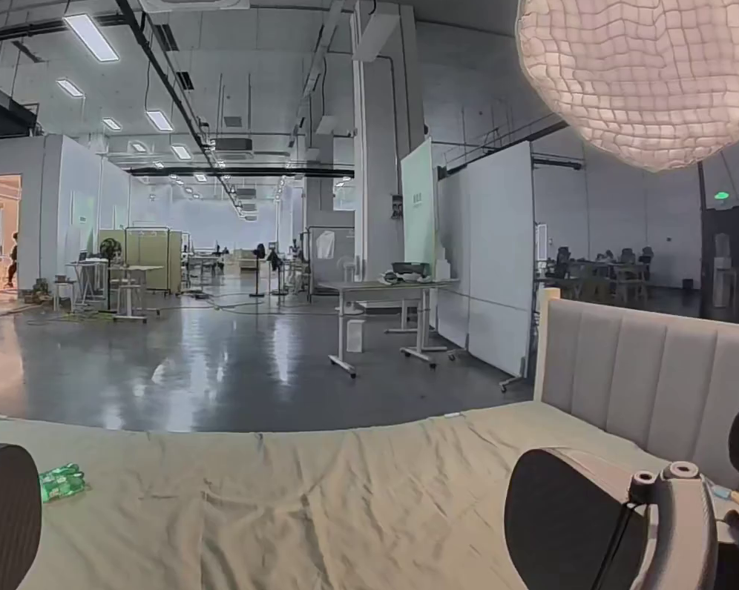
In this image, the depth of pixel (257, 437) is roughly 112.2 centimeters.
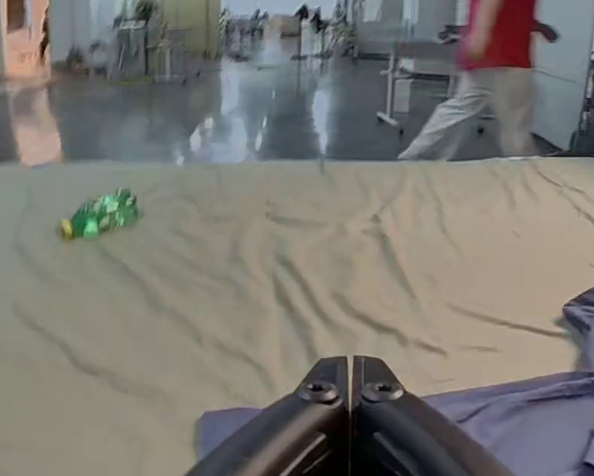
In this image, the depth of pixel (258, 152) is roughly 287.5 centimeters.
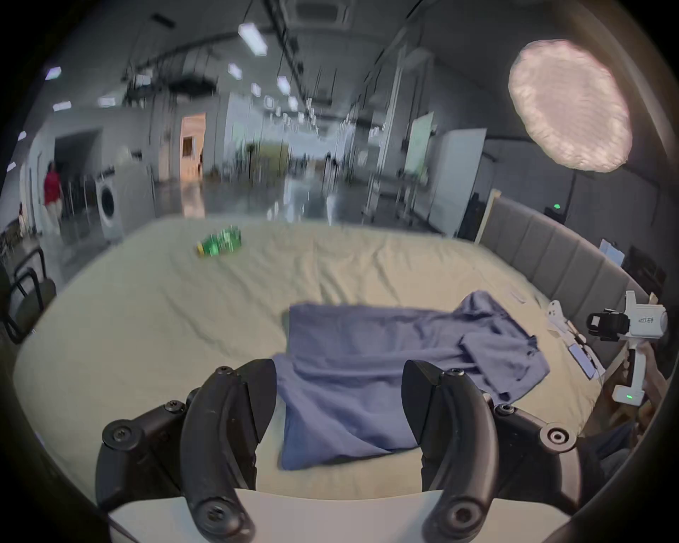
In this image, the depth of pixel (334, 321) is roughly 40.6 centimeters.
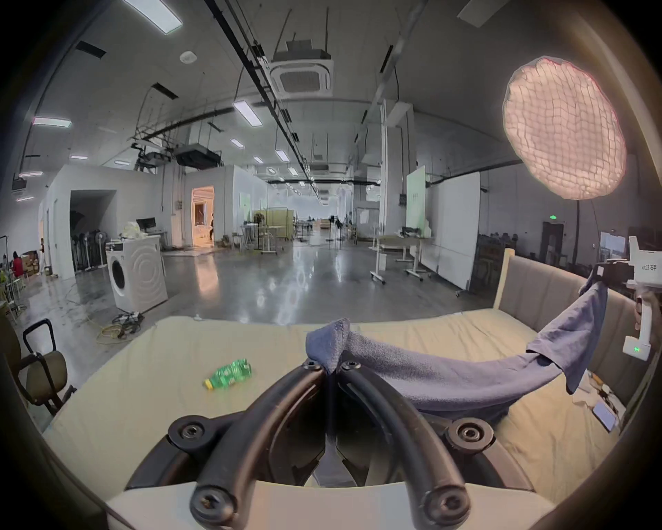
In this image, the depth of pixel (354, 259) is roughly 468.4 centimeters.
